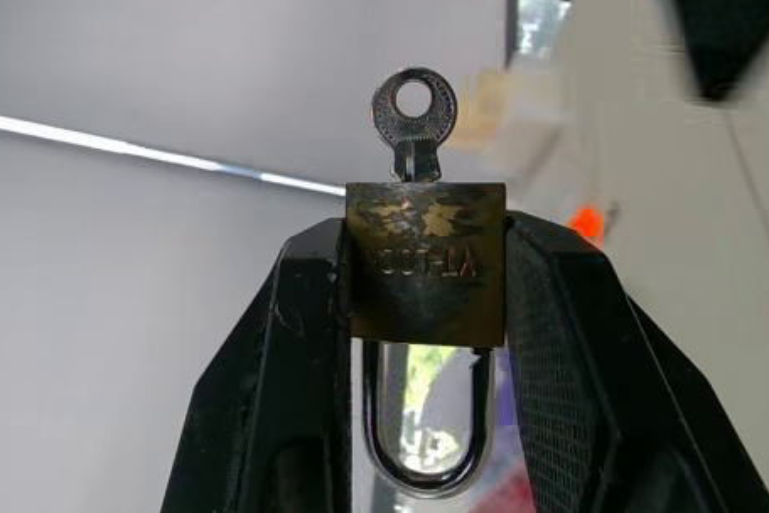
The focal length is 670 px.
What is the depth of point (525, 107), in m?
0.64
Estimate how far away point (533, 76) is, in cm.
65.4
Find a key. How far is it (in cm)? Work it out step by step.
Pixel: (414, 115)
Edges: (375, 124), (454, 124)
Span in pixels = 454 - 375 = 79 px
Real span: about 1.2 cm
Distance = focal length * real span / span in pixels = 670 * 1.2 / 79 = 10.2 cm
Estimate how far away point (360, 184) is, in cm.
9.9
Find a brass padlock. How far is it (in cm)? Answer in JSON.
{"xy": [425, 265], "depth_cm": 9.5}
